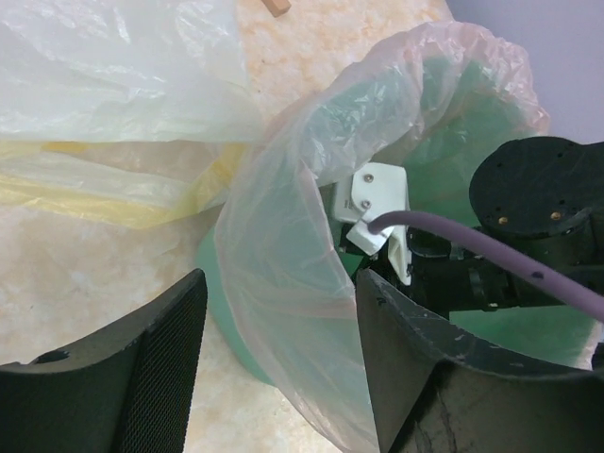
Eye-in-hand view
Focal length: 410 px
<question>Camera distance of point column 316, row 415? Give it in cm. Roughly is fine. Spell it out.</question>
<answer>Twenty-two centimetres</answer>
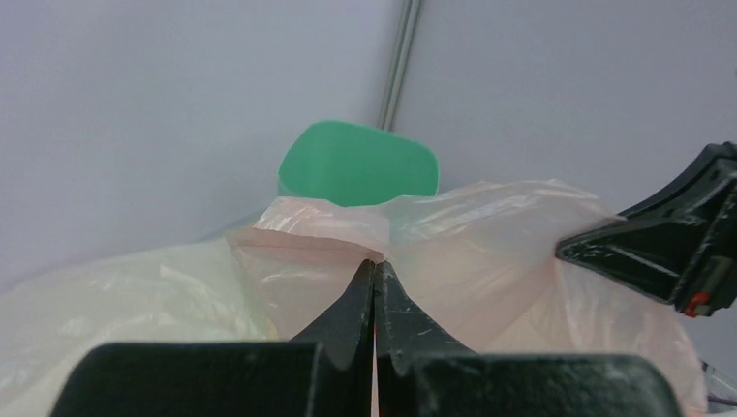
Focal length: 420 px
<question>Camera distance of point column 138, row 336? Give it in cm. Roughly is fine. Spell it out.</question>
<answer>Forty-four centimetres</answer>
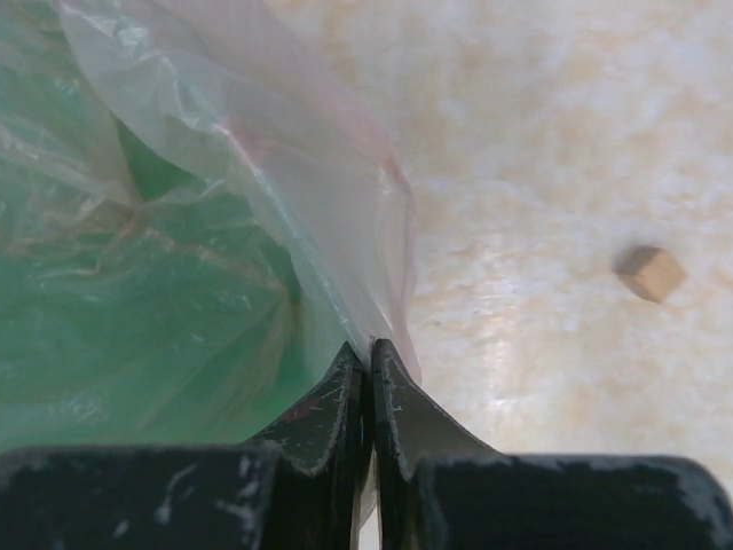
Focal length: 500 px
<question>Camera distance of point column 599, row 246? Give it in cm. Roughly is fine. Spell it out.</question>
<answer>Thirty-eight centimetres</answer>
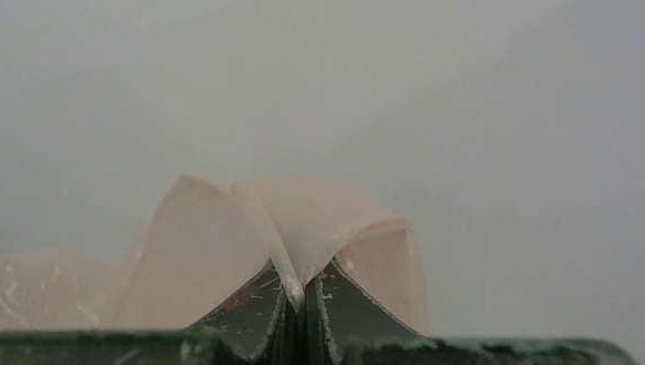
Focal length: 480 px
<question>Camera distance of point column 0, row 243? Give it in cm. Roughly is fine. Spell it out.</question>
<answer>Sixty-seven centimetres</answer>
